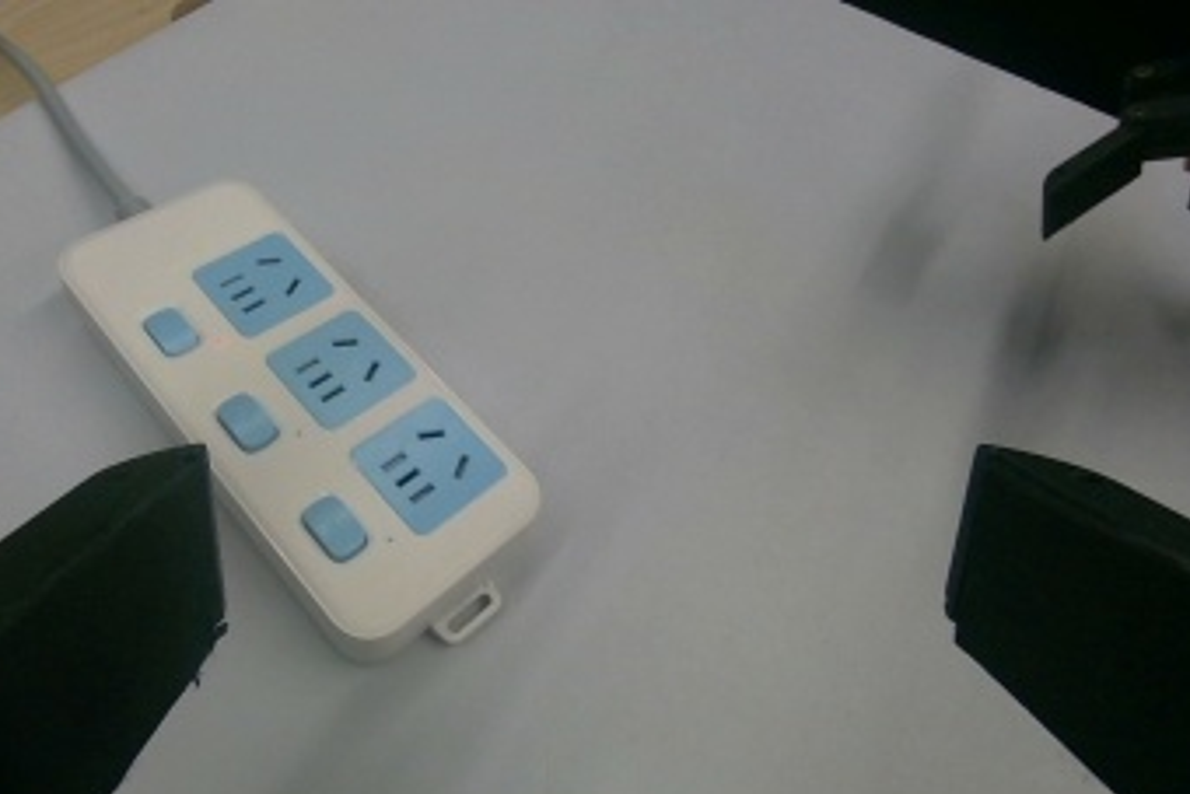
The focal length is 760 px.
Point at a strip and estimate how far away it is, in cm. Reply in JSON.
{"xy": [299, 410], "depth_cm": 22.3}
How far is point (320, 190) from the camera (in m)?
0.31
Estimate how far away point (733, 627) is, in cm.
24.0
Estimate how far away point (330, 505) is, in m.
0.21
